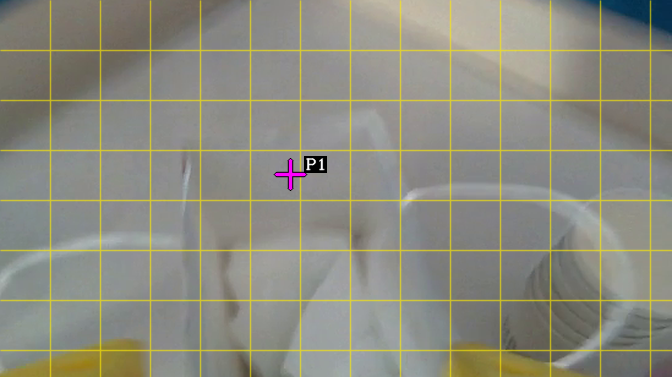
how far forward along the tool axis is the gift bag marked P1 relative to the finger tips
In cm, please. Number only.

20.5

